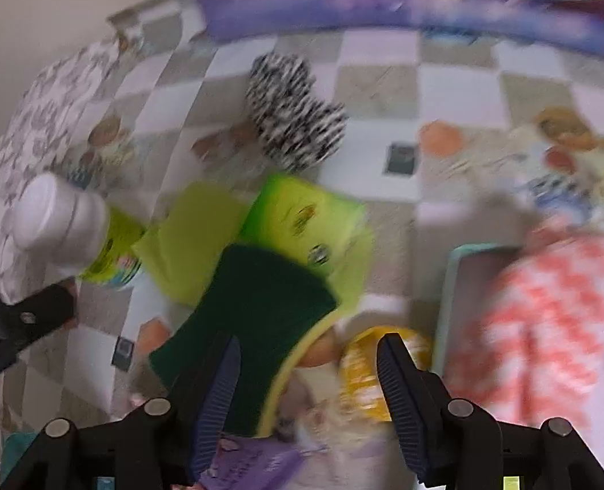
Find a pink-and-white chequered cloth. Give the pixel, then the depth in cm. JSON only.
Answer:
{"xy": [544, 320], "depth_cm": 12.7}

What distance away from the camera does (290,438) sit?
0.18 metres

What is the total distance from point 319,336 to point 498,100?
0.21 metres

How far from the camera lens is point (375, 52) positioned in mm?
262

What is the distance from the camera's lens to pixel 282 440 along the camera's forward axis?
0.609 ft

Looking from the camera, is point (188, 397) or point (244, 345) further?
point (244, 345)

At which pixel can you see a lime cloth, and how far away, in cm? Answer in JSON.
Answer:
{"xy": [196, 223], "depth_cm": 24.9}

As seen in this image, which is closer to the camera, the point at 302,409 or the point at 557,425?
the point at 557,425

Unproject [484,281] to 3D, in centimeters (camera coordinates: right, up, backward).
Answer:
(9.7, -1.9, -16.9)

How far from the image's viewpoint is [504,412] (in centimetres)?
12.0

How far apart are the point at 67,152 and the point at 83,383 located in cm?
27.0

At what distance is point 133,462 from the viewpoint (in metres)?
0.06

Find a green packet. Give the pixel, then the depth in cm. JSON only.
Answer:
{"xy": [299, 211], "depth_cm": 20.4}

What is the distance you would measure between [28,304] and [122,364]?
0.435 ft

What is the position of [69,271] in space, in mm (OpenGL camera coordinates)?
(-154, -17, -194)

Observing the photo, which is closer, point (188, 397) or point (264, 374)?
point (188, 397)

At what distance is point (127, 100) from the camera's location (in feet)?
1.10

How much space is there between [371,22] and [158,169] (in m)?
0.23

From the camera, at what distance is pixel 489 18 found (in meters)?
0.23

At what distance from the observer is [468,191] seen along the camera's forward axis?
0.670 feet
